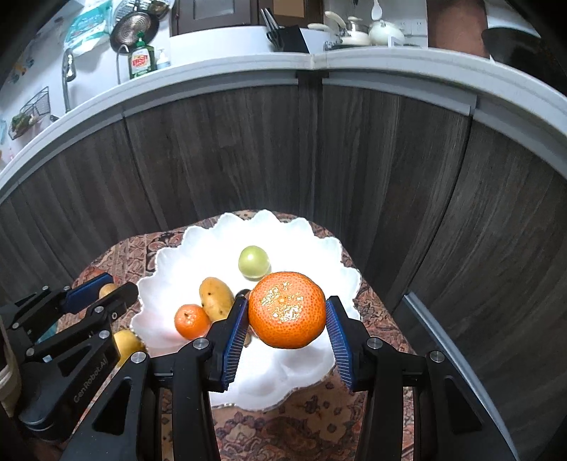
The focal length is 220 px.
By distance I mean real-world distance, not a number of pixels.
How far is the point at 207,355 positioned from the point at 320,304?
61 mm

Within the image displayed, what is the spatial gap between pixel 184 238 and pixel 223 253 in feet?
0.225

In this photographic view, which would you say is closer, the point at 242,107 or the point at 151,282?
the point at 151,282

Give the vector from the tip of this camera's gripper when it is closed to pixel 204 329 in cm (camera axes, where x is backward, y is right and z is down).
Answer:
(-11.5, -10.4, 6.9)

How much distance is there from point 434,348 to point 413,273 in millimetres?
156

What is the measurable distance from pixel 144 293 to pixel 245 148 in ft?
1.265

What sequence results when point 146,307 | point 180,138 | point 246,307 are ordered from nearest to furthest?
point 246,307, point 146,307, point 180,138

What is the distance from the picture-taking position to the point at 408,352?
22.7cm

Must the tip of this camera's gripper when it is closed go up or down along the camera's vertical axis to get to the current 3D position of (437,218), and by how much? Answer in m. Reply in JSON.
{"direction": "up", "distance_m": 0.073}

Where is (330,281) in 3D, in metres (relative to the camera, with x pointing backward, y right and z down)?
(-0.288, 0.059, 0.050)

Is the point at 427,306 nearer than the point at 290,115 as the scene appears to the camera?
Yes

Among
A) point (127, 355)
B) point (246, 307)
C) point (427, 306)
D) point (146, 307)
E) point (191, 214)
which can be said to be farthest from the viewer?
point (191, 214)

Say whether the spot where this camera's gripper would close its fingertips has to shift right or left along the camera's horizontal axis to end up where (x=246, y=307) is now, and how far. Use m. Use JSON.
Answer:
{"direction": "left", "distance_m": 0.022}

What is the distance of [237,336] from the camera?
8.4 cm

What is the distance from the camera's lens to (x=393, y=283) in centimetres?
39.7

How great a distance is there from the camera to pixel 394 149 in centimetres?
29.5

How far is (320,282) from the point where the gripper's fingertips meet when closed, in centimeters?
17.9

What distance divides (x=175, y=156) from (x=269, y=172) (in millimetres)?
241

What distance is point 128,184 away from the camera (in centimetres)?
40.3

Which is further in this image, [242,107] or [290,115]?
[290,115]

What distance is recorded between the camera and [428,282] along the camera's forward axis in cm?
31.0

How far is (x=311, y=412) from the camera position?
7.39 inches

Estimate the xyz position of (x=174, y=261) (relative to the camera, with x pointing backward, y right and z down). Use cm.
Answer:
(-30.3, -17.3, 2.7)

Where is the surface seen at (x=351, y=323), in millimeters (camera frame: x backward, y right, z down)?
(-87, 27, 34)

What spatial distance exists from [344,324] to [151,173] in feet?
1.680

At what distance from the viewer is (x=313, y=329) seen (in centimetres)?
10.0

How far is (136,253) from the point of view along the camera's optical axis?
0.381 m
